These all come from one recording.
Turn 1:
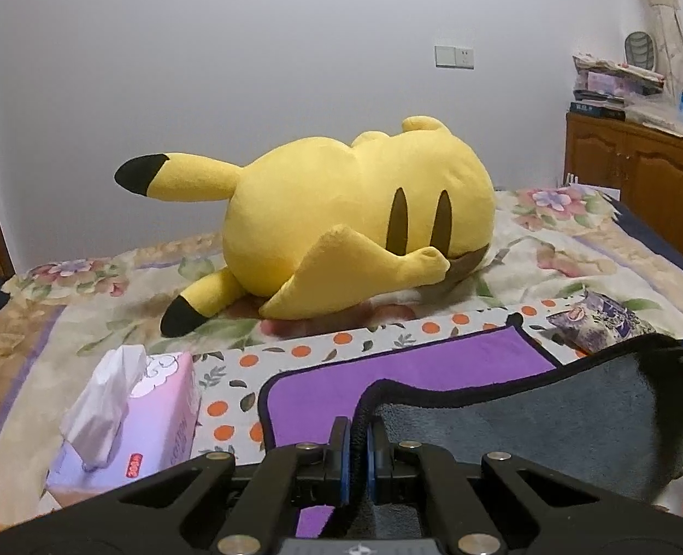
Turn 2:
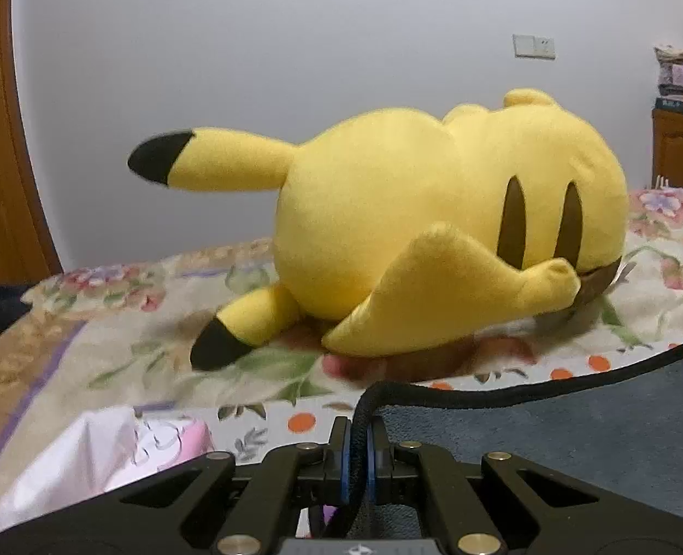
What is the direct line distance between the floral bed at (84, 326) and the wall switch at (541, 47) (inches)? 62.8
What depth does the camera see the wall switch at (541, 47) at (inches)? 47.3
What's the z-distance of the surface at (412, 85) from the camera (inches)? 50.1
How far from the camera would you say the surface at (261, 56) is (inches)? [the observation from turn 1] 51.9
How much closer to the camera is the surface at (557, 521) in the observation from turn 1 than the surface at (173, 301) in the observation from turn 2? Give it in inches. 19.7
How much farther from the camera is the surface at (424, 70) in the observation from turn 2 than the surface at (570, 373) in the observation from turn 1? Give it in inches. 41.5
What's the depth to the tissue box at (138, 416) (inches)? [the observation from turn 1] 10.2
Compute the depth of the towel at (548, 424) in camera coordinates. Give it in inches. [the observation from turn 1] 7.2
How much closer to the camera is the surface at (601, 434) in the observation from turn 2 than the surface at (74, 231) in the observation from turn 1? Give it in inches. 48.4
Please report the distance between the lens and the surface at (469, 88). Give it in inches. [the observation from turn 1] 58.9
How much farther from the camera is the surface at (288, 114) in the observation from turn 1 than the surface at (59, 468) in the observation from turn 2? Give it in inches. 51.2
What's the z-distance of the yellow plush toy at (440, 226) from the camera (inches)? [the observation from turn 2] 10.3
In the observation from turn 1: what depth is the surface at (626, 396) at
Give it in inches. 7.7
